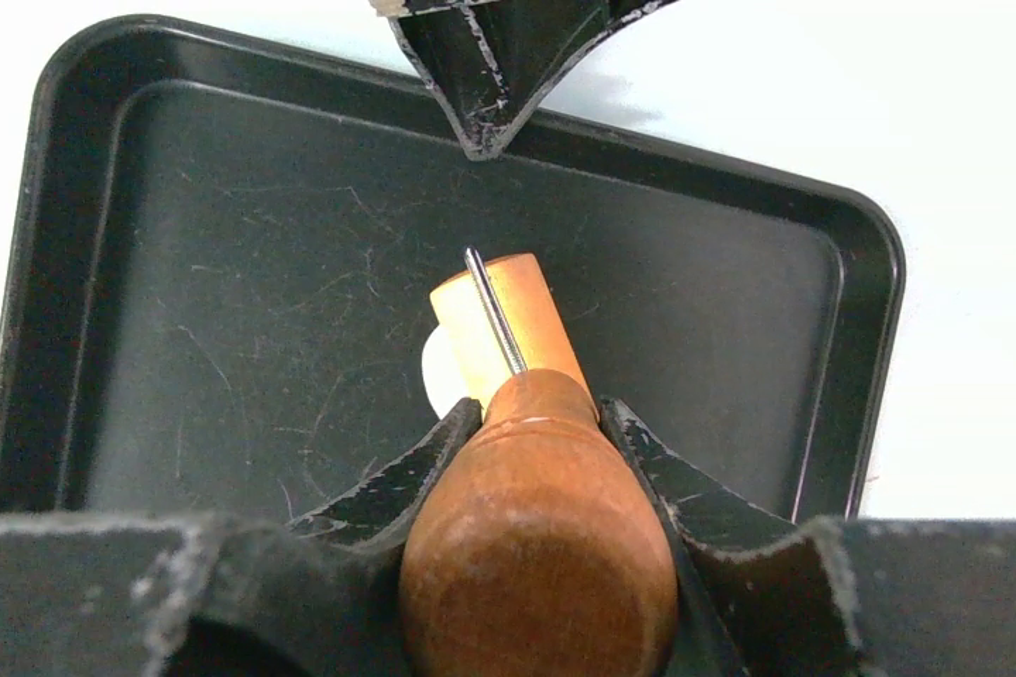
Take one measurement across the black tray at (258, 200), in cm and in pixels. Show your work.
Real span ≈ 34.1 cm
Opposite edges: (13, 256), (881, 383)
Span in pixels = sqrt((881 - 13)^2 + (383 - 256)^2) = 877 px
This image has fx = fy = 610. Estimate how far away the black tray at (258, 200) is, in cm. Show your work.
Depth = focal length * real span / span in pixels = 610 * 34.1 / 877 = 23.7 cm
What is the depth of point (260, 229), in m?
0.239
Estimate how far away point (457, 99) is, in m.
0.214
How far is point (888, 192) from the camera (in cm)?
29.0
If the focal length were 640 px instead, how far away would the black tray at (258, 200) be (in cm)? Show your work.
Depth = focal length * real span / span in pixels = 640 * 34.1 / 877 = 24.9 cm
